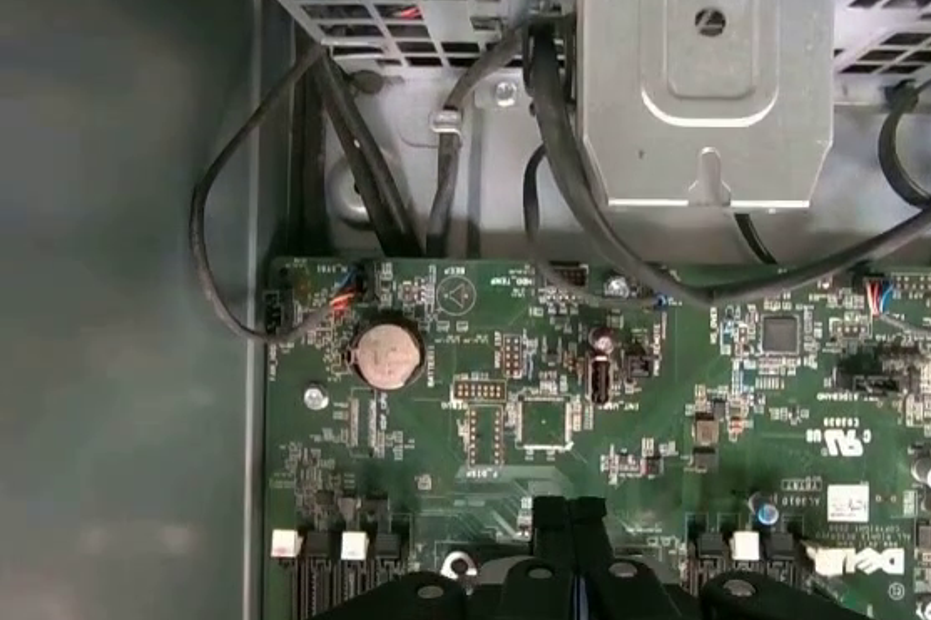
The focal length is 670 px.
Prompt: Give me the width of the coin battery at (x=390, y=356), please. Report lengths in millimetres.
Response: ~23 mm

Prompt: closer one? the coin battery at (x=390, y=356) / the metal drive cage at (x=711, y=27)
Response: The metal drive cage

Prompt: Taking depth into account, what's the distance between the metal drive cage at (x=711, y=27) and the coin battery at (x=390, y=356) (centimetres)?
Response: ~13.1 cm

